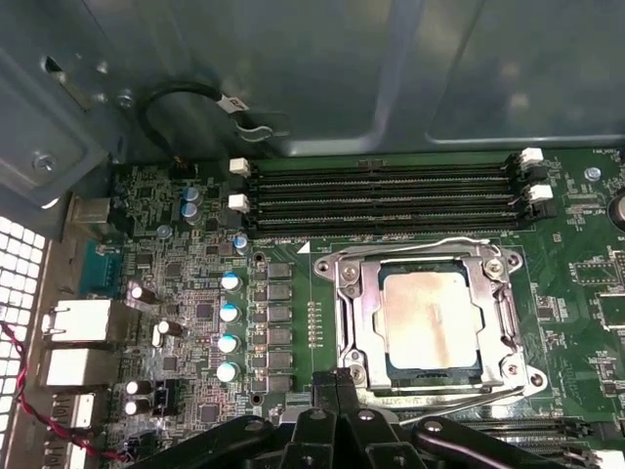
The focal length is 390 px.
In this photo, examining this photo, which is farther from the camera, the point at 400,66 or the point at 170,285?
the point at 170,285

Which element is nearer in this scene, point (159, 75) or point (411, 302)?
point (159, 75)

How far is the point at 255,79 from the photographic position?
0.162 metres

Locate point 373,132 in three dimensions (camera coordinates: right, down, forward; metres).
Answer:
(0.033, -0.055, 0.200)

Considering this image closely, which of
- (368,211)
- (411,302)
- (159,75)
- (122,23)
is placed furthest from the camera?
(368,211)

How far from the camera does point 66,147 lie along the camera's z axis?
0.142m

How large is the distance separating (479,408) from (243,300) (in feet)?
0.384

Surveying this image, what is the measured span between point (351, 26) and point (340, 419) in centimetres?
13.3

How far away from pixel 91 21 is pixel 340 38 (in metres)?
0.086

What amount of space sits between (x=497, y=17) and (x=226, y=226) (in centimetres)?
14.6

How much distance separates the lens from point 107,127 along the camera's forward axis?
160mm

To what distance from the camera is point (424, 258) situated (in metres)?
0.186

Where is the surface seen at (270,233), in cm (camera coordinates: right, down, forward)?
(-2.0, -0.3, 19.6)

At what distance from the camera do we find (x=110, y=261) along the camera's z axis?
192 mm

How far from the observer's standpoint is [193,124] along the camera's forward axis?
7.21 inches

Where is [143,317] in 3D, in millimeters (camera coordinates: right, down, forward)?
(-81, 38, 186)

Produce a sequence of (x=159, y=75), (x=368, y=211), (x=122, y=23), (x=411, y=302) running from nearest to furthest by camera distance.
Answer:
1. (x=122, y=23)
2. (x=159, y=75)
3. (x=411, y=302)
4. (x=368, y=211)

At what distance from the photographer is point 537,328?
18.1 cm

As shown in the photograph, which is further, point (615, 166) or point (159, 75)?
point (615, 166)

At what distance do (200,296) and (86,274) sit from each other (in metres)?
0.054

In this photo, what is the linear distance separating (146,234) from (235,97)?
3.34 inches

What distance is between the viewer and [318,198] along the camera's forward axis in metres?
0.203

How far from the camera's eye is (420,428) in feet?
0.354
